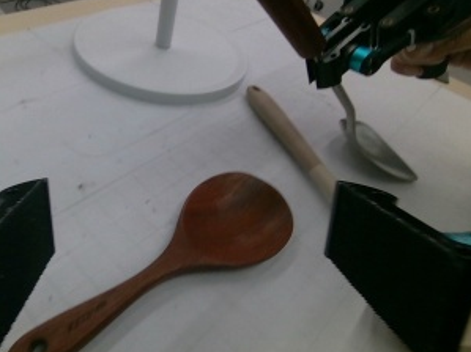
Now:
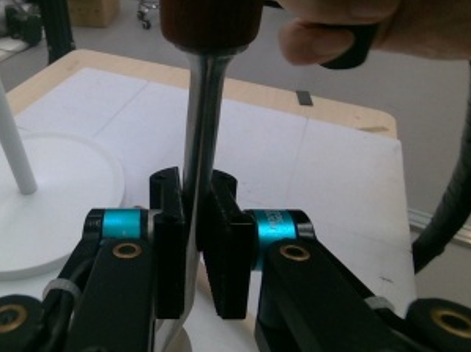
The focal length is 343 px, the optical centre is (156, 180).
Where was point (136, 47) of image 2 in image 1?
hidden
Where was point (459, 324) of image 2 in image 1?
on the gripper
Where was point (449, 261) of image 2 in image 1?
out of view
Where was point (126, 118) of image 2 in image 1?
[258, 31]
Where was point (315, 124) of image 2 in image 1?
[447, 94]
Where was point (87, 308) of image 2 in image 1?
on the gripper
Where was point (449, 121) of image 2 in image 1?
out of view
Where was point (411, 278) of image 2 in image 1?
out of view
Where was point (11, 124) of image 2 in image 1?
out of view
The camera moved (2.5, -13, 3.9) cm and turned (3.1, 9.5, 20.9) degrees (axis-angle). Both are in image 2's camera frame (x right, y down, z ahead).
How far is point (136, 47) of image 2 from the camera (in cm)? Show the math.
Match in image 1: hidden, so can't triangulate
Depth ≈ 223.7 cm
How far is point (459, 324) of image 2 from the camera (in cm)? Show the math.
Match in image 1: it moves with the camera, so can't triangulate
Depth ≈ 5.4 cm
